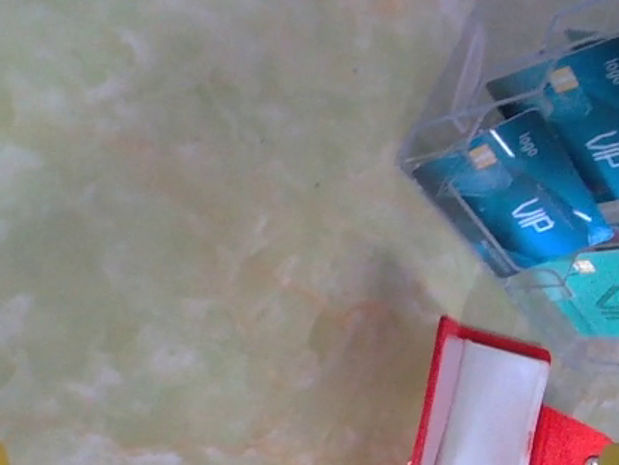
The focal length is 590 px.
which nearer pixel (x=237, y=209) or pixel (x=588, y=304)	pixel (x=237, y=209)
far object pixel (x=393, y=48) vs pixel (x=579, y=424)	pixel (x=579, y=424)
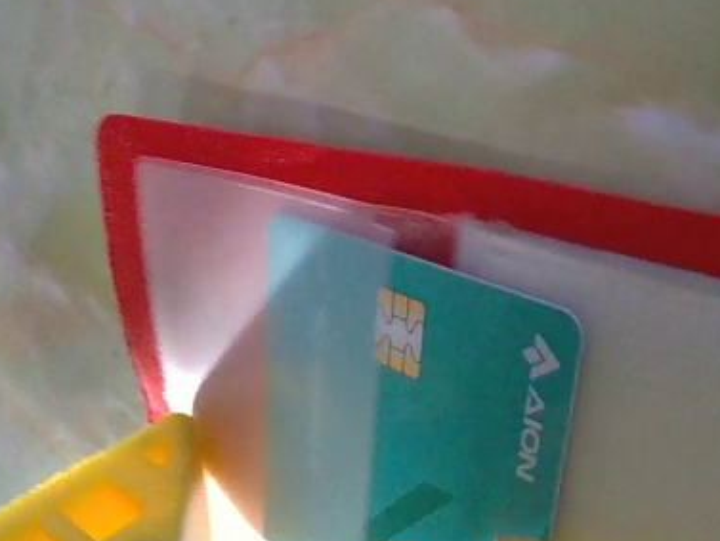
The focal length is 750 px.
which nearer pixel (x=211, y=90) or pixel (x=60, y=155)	pixel (x=211, y=90)
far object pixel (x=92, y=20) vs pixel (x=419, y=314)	pixel (x=92, y=20)
